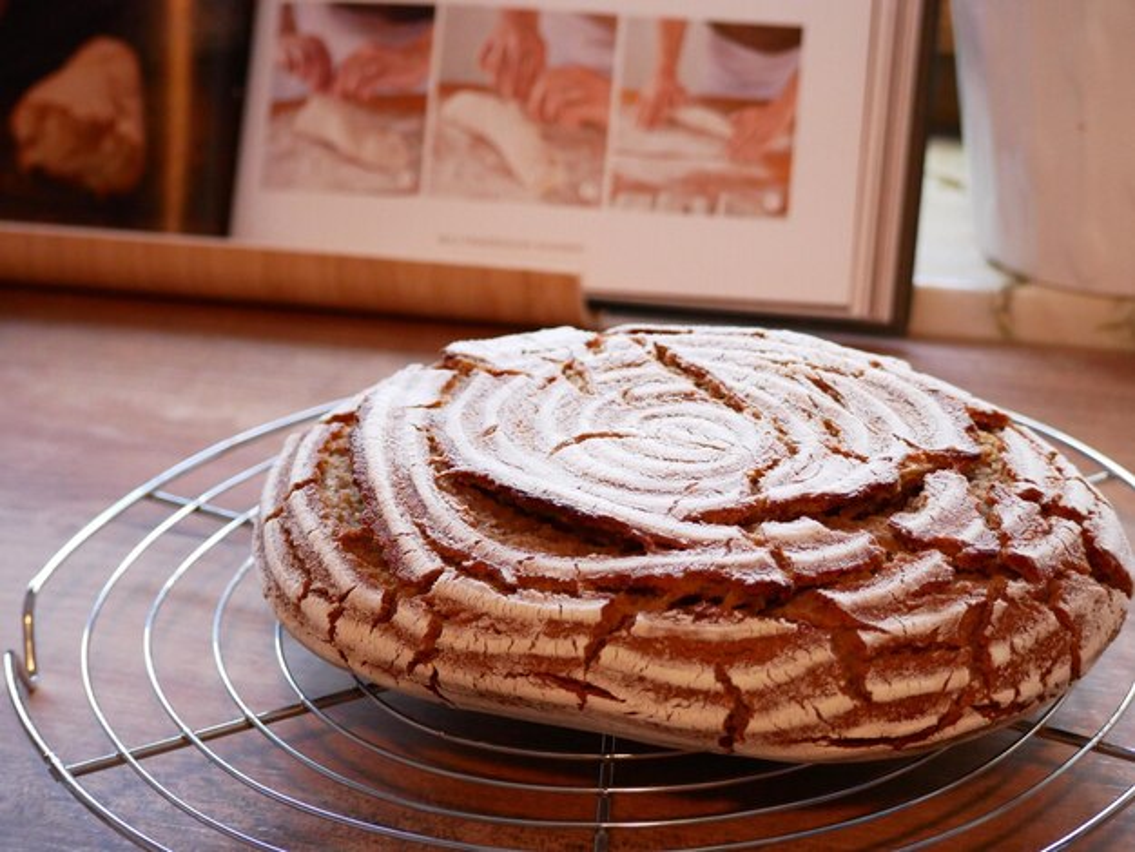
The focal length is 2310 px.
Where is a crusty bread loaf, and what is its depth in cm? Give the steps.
Position in the image: (691, 544)
Edges: (263, 508), (1126, 580)
Apparent span = √((1126 − 263)² + (580 − 508)²) = 866 px
Actual span ≈ 24.5 cm
Depth = focal length × actual span / apparent span = 2310 × 24.5 / 866 = 65.4 cm
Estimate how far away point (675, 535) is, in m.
0.643
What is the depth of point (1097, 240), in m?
0.955
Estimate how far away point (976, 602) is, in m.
0.637
